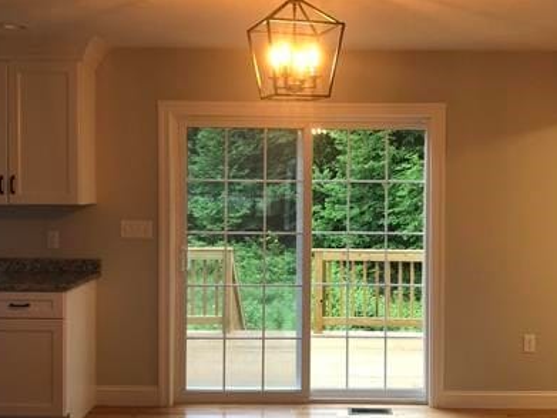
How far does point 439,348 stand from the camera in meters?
4.77

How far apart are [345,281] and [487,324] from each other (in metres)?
0.98

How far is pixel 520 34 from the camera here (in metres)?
4.15

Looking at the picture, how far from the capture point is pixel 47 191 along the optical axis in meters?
4.58

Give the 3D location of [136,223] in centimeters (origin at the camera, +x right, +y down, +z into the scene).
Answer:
(-93, 9, 487)

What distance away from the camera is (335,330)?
498cm

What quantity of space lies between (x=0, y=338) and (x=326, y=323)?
203 cm

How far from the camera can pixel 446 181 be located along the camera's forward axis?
473 cm

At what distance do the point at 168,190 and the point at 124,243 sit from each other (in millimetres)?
451

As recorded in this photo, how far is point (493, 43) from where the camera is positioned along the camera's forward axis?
4420 millimetres

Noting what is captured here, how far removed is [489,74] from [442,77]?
31cm

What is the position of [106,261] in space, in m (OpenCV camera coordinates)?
(-1.13, 0.35, 4.89)

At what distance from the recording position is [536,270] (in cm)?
471

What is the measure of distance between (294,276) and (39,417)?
1764 millimetres

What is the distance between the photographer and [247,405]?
4.87 meters

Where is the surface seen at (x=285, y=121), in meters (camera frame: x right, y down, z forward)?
(0.05, -0.57, 4.81)

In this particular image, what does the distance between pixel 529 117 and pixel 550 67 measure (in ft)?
1.15

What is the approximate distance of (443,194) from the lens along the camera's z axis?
186 inches
